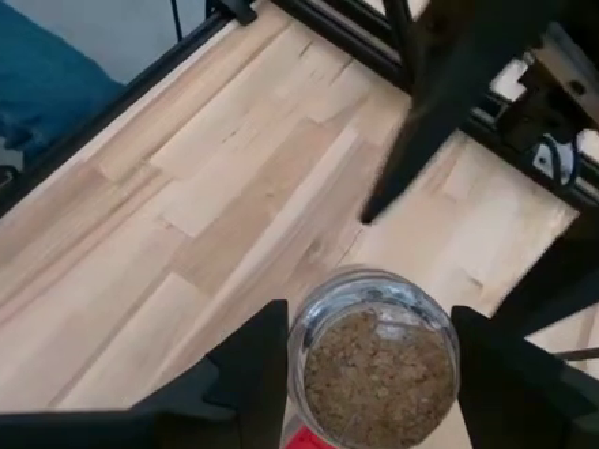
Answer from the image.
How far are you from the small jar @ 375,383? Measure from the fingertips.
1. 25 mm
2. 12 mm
1

